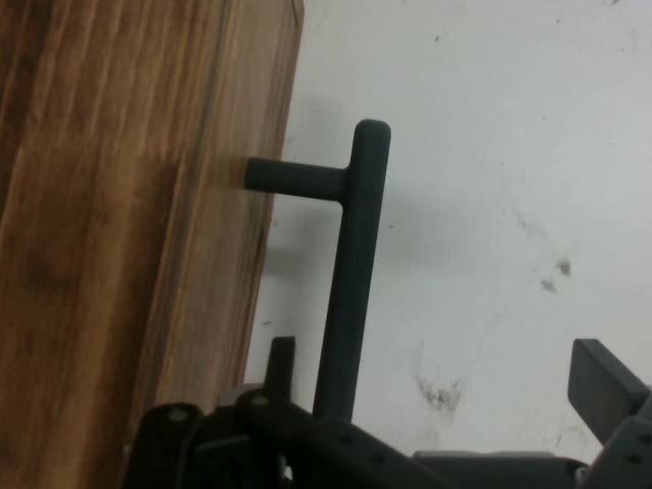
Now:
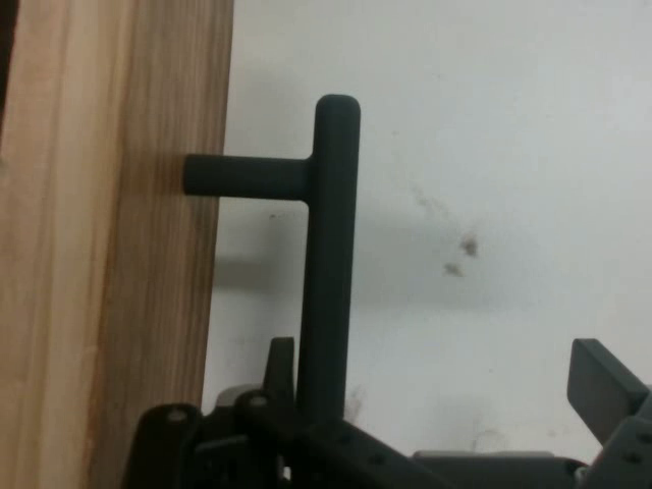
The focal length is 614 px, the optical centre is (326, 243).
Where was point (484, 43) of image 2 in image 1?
[586, 93]
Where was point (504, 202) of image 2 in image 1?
[597, 231]
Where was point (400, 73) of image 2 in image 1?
[511, 113]
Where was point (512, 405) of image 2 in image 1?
hidden
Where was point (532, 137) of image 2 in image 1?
[624, 177]
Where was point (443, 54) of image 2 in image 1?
[550, 100]
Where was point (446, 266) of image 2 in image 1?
[543, 282]
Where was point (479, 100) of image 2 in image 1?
[579, 141]
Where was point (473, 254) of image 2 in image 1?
[567, 273]
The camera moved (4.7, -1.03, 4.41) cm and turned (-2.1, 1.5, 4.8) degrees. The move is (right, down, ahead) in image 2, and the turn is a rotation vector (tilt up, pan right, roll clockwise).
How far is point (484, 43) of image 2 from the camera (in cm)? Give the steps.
Same point in image 1: (586, 93)
Lens distortion: small
With the camera's turn undone = (586, 93) rotated by (2.1, -1.5, -4.8) degrees = (555, 50)
Disparity in x = 555 - 484 = 71 px
Pixels from centre = 555 - 326 = 229 px
Depth = (focal length * move right - pixels from centre * move ahead) / disparity = (614 * 4.7 - 229 * 4.41) / 71 = (2885.8 - 1009.89) / 71 = 1875.91 / 71 = 26.4 cm
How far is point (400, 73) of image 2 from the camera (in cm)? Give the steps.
Same point in image 1: (511, 113)
Lens distortion: small
With the camera's turn undone = (511, 113) rotated by (2.1, -1.5, -4.8) degrees = (483, 76)
Disparity in x = 483 - 400 = 83 px
Pixels from centre = 483 - 326 = 157 px
Depth = (focal length * move right - pixels from centre * move ahead) / disparity = (614 * 4.7 - 157 * 4.41) / 83 = (2885.8 - 692.37) / 83 = 2193.43 / 83 = 26.4 cm
